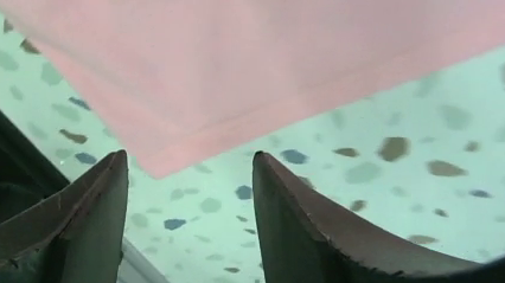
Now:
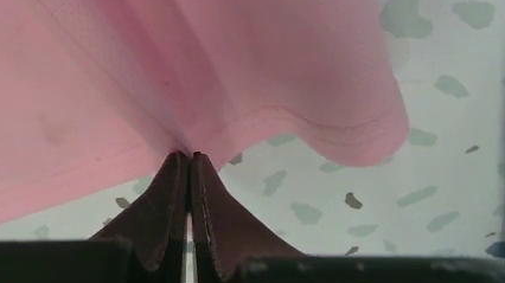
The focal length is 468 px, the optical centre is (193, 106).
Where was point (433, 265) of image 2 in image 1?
on the gripper
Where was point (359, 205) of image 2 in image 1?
out of view
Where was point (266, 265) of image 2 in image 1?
on the gripper
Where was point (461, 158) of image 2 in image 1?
out of view
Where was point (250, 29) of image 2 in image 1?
out of view
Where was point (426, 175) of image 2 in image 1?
out of view
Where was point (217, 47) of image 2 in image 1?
out of view
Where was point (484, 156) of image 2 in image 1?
out of view
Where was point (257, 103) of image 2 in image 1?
out of view
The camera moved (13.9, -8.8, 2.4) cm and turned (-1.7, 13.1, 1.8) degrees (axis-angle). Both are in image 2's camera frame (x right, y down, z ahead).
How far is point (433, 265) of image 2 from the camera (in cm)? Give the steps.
In image 1: it moves with the camera, so can't triangulate
Depth by eye ~ 3.3 cm
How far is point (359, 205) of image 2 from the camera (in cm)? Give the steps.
In image 1: out of view, so can't triangulate
Depth by eye ~ 21.5 cm
